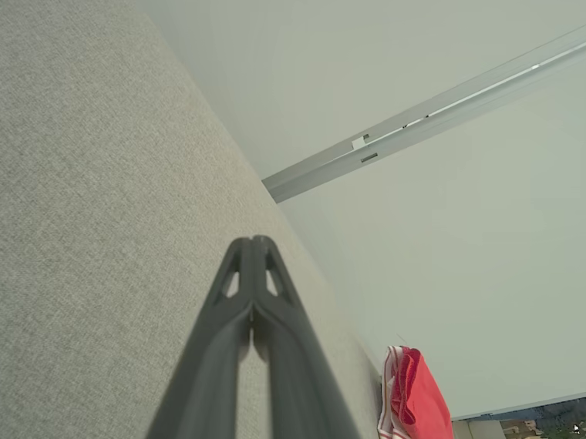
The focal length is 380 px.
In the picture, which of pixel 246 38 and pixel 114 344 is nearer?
pixel 114 344

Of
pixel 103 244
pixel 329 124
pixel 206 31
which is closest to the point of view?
pixel 103 244

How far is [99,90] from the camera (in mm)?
251

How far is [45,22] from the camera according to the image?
0.748ft

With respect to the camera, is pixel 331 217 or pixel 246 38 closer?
pixel 246 38

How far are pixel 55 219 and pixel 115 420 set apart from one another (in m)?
0.11

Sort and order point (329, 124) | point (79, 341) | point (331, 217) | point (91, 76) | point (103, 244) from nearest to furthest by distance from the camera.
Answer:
1. point (79, 341)
2. point (103, 244)
3. point (91, 76)
4. point (329, 124)
5. point (331, 217)

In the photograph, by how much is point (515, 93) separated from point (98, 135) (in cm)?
75.9

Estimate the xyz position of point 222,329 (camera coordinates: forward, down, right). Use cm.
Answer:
(6.8, 2.0, -1.3)

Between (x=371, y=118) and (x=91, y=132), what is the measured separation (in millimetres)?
625

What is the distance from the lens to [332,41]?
687 millimetres

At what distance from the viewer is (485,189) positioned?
33.72 inches

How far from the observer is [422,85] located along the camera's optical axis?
2.408ft

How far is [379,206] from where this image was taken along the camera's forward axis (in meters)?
0.88

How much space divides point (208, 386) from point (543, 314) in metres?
1.20

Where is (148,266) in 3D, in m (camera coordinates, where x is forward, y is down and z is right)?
(0.230, 0.030, -0.092)

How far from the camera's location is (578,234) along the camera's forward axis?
0.91 metres

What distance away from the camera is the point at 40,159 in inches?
7.30

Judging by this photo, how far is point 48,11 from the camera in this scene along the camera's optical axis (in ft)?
0.77

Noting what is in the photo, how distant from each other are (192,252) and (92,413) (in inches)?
5.24

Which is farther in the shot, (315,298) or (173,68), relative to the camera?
(315,298)

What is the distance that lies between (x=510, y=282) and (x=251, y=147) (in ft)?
2.34

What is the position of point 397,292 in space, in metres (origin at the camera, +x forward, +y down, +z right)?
(1.020, 0.189, 0.267)
